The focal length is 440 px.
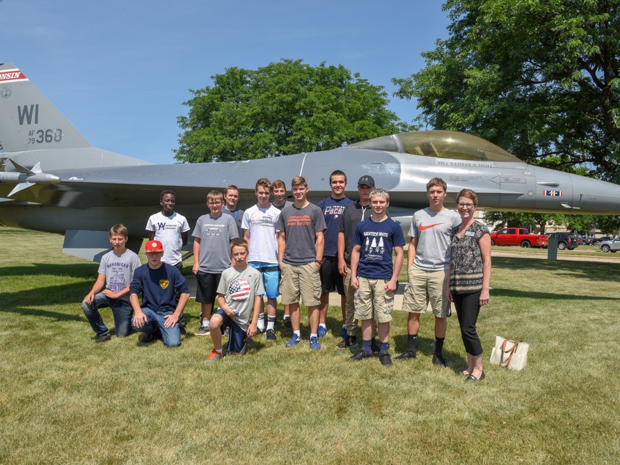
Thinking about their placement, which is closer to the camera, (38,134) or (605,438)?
(605,438)

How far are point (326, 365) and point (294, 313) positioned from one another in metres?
1.02

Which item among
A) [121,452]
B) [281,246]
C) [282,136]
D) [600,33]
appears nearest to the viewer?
[121,452]

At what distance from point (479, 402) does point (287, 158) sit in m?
6.42

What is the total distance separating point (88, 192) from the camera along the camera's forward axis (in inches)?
361

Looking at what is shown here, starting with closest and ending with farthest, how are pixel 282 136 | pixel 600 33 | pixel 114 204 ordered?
1. pixel 114 204
2. pixel 600 33
3. pixel 282 136

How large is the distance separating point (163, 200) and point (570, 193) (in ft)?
22.8

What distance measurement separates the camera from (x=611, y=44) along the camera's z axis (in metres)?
14.9

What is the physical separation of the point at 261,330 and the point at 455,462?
324 cm

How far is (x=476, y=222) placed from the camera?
4.35 m

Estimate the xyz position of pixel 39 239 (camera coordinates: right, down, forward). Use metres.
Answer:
(-19.45, 0.48, 31.60)

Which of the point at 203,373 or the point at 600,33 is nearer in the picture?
the point at 203,373

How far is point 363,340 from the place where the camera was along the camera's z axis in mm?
4935

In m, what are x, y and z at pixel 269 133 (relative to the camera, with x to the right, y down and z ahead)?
(-2.37, -5.81, 25.98)

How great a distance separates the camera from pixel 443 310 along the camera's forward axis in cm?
463

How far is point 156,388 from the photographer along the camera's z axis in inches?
158

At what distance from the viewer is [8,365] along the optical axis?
4.55 meters

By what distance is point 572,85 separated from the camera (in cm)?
1550

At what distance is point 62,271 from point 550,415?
13365 millimetres

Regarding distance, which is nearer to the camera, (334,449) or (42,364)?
(334,449)

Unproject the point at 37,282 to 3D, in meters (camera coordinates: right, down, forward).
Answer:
(-6.61, 1.22, 10.65)

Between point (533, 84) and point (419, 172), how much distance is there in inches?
465

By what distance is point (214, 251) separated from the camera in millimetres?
5701
